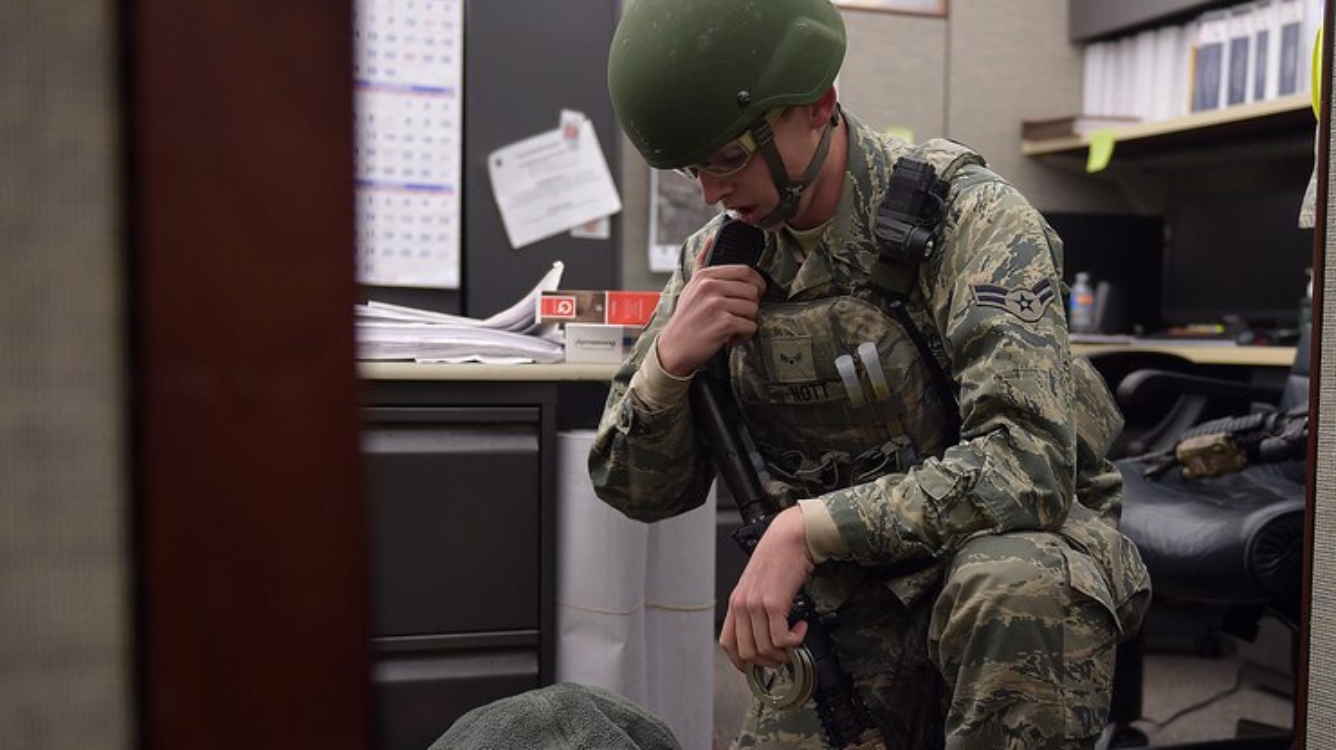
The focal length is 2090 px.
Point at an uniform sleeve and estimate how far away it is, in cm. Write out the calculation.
Position in the image: (988, 388)
Edges: (942, 550), (1024, 201)
Span in the image = √((1024 − 942)² + (550 − 201)²) = 359 px
True span ≈ 42.6 cm
Depth = focal length × true span ÷ span in the image = 2090 × 42.6 ÷ 359 = 248.0 cm
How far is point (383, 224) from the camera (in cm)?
370.4
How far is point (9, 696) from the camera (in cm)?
136.6
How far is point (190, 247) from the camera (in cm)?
137.0
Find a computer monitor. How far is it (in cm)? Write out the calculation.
Position in the image: (1235, 258)
Edges: (1163, 282), (1311, 235)
Span in the image = √((1311 − 1163)² + (282 − 235)²) = 155 px
True span ≈ 35.1 cm
Depth = focal length × true span ÷ span in the image = 2090 × 35.1 ÷ 155 = 473.3 cm
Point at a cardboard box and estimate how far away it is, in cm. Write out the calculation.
Position in the image: (597, 307)
Edges: (538, 307), (655, 307)
Span in the image = 655 − 538 = 117 px
True span ≈ 17.5 cm
Depth = focal length × true span ÷ span in the image = 2090 × 17.5 ÷ 117 = 312.6 cm
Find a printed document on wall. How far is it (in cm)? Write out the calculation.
Position in the image: (552, 181)
Edges: (502, 219), (599, 146)
Span in the image = √((599 − 502)² + (219 − 146)²) = 121 px
True span ≈ 21.8 cm
Depth = focal length × true span ÷ span in the image = 2090 × 21.8 ÷ 121 = 376.5 cm
